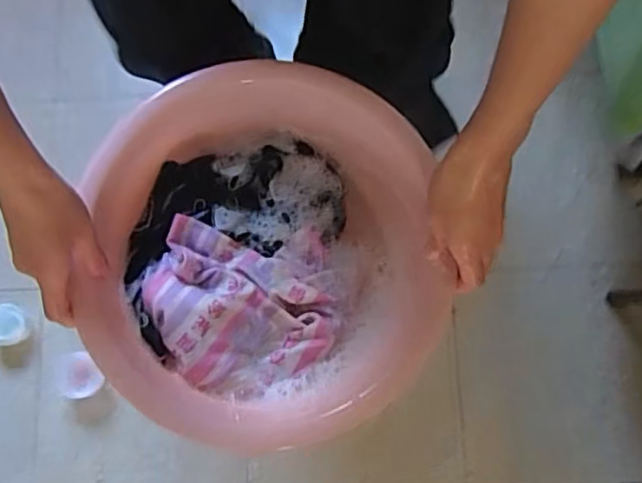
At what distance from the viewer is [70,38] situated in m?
1.056

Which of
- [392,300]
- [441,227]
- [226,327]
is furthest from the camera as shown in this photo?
[392,300]

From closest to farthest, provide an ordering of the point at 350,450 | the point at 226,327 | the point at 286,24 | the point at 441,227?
the point at 441,227 → the point at 226,327 → the point at 350,450 → the point at 286,24

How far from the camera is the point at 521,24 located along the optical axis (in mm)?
378

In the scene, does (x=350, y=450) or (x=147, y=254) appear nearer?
(x=147, y=254)

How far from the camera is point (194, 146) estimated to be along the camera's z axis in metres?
0.618

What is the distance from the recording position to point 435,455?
879mm

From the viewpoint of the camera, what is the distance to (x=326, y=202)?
24.29 inches

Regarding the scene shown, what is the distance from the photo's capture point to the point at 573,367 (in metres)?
0.896

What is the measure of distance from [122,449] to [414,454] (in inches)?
15.94

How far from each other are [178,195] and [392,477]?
512 millimetres

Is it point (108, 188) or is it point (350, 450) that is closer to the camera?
point (108, 188)

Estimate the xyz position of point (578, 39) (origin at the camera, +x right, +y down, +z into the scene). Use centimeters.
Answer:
(15.1, -11.8, 37.4)

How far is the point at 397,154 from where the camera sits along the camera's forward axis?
1.863 feet

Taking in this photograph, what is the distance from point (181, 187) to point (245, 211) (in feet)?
0.205

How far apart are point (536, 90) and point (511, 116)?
0.91 inches

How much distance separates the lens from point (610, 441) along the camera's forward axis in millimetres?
867

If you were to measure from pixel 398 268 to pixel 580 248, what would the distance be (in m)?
0.449

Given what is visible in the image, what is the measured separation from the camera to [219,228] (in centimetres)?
58.6

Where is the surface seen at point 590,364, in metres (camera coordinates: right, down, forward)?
(0.375, 0.171, 0.889)

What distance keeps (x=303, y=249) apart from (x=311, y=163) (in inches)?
3.36

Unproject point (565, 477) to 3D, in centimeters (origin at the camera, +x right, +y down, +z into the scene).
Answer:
(33.2, 32.0, 86.9)

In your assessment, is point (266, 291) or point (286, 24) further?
point (286, 24)
